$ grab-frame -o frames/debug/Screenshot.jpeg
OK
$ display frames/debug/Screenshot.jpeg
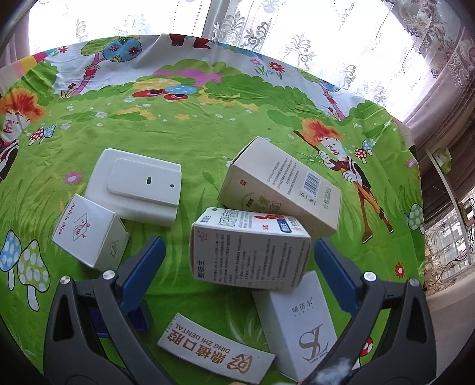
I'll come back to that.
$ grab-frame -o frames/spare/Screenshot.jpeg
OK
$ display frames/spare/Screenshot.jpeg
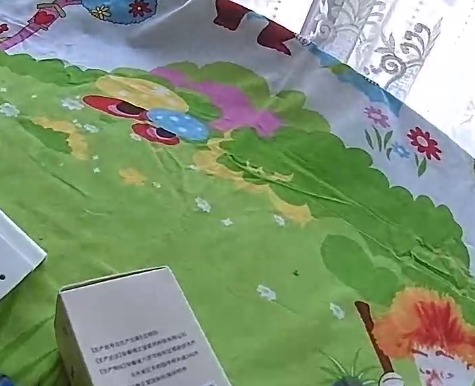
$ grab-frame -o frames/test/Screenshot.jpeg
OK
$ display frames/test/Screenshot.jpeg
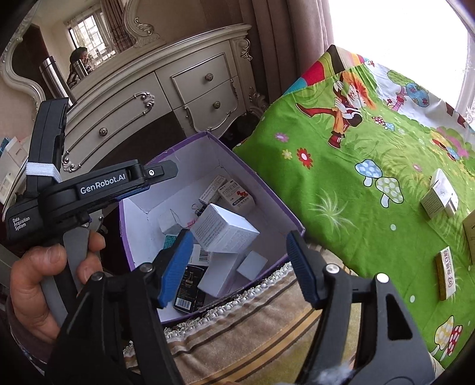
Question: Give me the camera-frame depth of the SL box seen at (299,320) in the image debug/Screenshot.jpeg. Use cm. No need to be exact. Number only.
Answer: 9

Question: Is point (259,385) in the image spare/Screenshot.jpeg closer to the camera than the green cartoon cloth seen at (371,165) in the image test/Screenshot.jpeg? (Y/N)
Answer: Y.

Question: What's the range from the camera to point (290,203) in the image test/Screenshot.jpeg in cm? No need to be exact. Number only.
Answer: 24

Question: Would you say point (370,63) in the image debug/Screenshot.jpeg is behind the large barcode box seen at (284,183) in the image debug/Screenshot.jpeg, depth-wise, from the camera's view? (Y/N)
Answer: Y.

